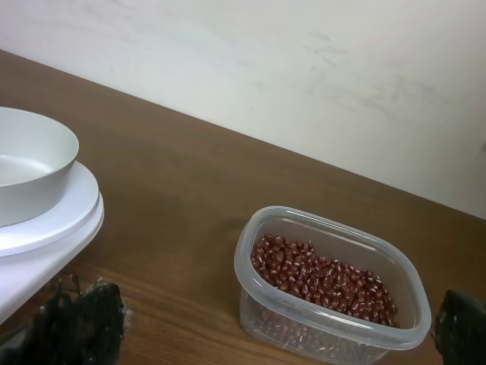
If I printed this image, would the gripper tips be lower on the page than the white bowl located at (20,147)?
Yes
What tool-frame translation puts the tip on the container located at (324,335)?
Right by 29 mm, down by 135 mm, forward by 104 mm
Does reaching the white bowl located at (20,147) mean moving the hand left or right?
Left
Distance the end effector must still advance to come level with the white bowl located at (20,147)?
Approximately 206 mm
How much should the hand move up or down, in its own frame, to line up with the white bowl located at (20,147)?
Down by 23 mm
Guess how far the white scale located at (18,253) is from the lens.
Approximately 241 mm
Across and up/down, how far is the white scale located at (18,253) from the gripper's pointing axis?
Left by 197 mm, down by 77 mm
